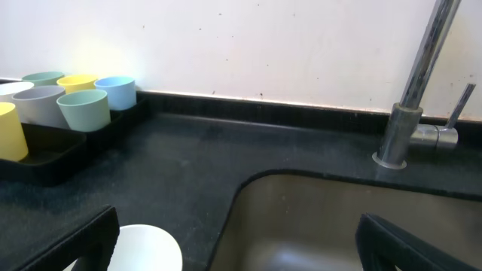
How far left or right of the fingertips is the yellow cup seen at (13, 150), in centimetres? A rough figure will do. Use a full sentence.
Measured sideways from the fingers, the position of the yellow cup seen at (13, 150) is 35 centimetres left.

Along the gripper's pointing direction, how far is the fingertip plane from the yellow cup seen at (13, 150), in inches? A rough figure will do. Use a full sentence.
The gripper's remaining advance to be level with the yellow cup seen at (13, 150) is 9 inches.

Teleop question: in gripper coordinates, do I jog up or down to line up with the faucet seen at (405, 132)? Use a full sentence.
In gripper coordinates, pointing straight at the faucet seen at (405, 132) requires the gripper to move down.

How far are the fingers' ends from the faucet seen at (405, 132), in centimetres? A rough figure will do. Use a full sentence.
The distance separating the faucet seen at (405, 132) from the fingertips is 34 centimetres.

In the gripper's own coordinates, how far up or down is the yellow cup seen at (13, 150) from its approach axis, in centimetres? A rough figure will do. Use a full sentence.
The TCP, moving up or down in the end effector's frame to center on the yellow cup seen at (13, 150), needs to go 12 centimetres down.

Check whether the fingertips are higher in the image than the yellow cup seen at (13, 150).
No.

